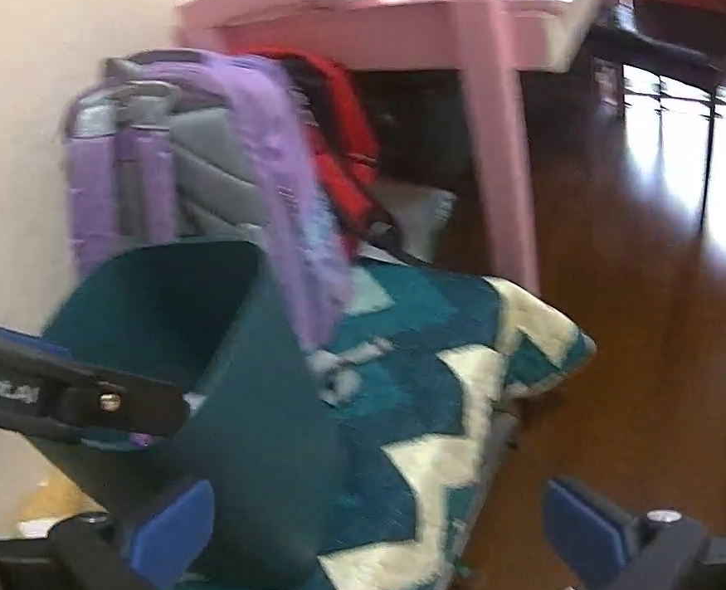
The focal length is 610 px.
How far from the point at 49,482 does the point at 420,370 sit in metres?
0.544

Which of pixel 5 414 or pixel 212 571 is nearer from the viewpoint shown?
pixel 5 414

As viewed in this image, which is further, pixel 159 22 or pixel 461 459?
pixel 159 22

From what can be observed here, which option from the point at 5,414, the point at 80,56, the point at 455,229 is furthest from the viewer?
the point at 455,229

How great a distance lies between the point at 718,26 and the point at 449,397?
48.40 inches

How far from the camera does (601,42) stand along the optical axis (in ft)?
4.358

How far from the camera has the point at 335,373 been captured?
744 millimetres

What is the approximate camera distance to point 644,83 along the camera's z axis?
1.737 meters

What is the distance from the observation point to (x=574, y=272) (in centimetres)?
137.0

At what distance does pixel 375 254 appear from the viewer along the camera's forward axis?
3.060 feet

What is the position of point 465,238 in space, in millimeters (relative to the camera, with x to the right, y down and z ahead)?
(253, -141, 1509)

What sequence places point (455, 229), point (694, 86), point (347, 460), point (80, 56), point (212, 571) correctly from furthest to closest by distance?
point (455, 229) > point (694, 86) > point (80, 56) > point (347, 460) > point (212, 571)

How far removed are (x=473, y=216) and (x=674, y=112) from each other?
0.850 metres

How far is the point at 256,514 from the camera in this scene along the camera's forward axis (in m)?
0.491

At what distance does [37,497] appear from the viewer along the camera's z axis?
0.745 meters

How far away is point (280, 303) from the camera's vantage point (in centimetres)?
50.5

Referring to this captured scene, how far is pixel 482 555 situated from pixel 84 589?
97.3 cm

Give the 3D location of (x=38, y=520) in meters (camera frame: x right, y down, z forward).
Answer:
(-0.445, 0.298, 0.713)

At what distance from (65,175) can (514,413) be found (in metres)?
0.806

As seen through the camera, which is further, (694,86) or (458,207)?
(458,207)

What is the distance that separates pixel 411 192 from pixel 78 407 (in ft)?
3.694

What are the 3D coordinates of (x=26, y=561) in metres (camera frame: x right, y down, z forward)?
(-0.051, 0.039, 0.077)

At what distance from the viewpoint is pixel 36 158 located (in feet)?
2.389
